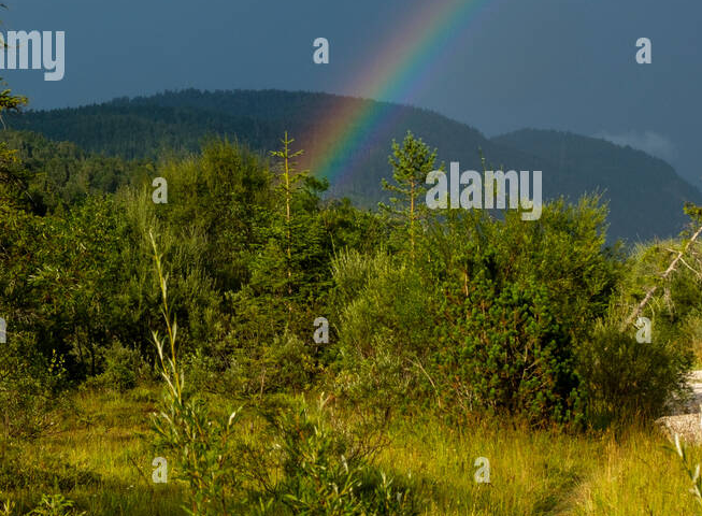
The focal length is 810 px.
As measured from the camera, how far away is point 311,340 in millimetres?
18036

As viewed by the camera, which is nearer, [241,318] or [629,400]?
[629,400]

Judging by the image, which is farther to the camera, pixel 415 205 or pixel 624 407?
pixel 415 205

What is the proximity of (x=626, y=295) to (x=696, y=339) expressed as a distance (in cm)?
1736

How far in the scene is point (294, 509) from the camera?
338 cm

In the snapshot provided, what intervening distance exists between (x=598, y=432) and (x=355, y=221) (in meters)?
16.8

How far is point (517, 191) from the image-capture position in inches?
481

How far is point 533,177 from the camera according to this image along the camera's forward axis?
11.6 metres

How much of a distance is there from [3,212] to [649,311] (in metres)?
10.3

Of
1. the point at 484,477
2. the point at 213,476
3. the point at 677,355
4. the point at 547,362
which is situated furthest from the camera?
the point at 677,355

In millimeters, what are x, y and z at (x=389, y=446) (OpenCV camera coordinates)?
(464, 2165, 9439)

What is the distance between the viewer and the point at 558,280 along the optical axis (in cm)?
1189

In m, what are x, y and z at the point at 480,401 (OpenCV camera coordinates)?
(1.62, 1.79, 10.07)

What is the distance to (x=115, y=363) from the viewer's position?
18.9m

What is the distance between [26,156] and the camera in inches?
2192

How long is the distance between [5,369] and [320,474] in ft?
26.9

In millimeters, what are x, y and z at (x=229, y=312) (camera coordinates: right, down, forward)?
(-3414, 1567, 24515)

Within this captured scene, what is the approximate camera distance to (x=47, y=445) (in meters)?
10.6

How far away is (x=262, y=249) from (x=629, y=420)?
14.1m

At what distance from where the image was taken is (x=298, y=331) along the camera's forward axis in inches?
757

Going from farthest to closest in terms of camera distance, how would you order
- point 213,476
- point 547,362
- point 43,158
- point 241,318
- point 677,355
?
point 43,158 > point 241,318 > point 677,355 > point 547,362 > point 213,476

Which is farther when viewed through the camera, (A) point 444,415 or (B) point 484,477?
(A) point 444,415

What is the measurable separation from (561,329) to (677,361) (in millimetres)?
2628
